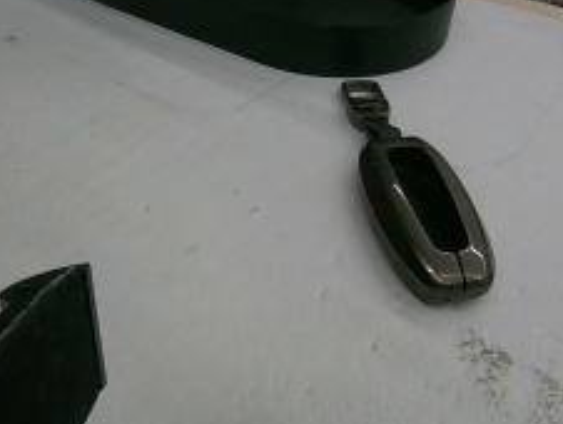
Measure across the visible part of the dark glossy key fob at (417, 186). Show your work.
Real span ≈ 3.8 cm
Opposite edges: (369, 211), (451, 169)
Span in the image = √((451 − 369)² + (211 − 169)²) = 92 px
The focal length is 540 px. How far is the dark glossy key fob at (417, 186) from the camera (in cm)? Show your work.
Distance = focal length × real span / span in the image = 540 × 3.8 / 92 = 22.3 cm
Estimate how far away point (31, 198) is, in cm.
22.8
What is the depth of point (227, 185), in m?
0.236
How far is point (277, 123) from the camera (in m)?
0.271
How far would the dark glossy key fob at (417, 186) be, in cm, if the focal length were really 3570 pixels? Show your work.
Distance = focal length × real span / span in the image = 3570 × 3.8 / 92 = 147.5 cm
